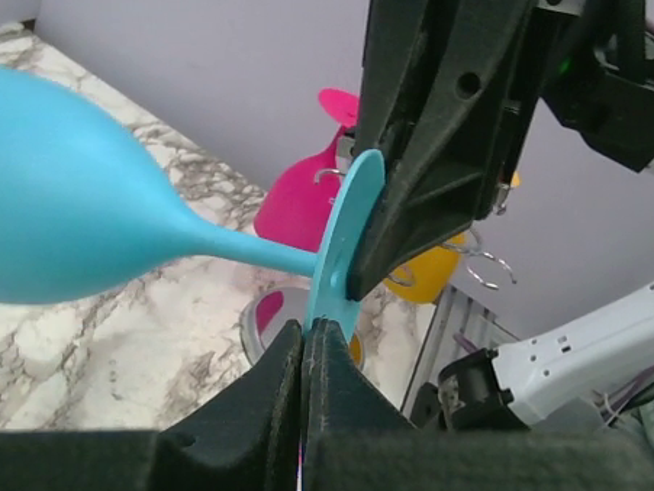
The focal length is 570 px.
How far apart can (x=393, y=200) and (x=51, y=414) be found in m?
0.398

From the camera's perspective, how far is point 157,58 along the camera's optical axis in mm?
841

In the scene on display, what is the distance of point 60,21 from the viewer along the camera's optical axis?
2.854ft

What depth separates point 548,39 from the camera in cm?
21.3

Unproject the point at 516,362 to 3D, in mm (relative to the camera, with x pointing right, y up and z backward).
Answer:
(173, -107, -510)

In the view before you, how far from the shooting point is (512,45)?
0.195 meters

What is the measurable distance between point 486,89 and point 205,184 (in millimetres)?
603

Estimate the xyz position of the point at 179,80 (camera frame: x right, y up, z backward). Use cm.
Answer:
(-21.8, 24.3, -84.6)

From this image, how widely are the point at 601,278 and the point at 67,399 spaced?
0.659 m

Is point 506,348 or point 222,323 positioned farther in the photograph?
point 222,323

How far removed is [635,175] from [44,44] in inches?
32.47

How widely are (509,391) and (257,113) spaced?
529 millimetres

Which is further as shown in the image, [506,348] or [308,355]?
[506,348]

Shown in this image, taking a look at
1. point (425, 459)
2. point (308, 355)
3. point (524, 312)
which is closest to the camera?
point (425, 459)

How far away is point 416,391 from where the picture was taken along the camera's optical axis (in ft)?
2.199

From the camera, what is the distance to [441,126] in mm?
192

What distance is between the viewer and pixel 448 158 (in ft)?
0.722

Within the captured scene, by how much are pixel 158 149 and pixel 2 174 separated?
0.639m

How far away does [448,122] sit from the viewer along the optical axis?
0.630ft

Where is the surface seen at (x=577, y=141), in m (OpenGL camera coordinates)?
(0.305, 0.127, -0.687)

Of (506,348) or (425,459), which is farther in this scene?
(506,348)

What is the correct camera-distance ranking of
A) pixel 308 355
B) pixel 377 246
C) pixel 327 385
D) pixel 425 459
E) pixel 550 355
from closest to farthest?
pixel 425 459 → pixel 327 385 → pixel 308 355 → pixel 377 246 → pixel 550 355

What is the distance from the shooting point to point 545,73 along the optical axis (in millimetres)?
218
